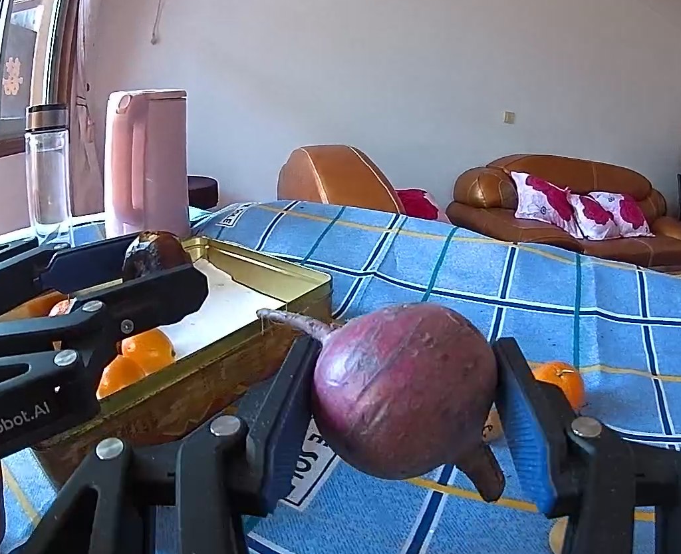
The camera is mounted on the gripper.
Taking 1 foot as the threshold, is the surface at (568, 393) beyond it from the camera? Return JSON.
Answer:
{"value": false}
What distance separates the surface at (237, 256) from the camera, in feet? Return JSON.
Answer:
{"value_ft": 1.4}
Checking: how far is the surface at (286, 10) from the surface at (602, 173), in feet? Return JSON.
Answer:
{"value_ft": 8.7}
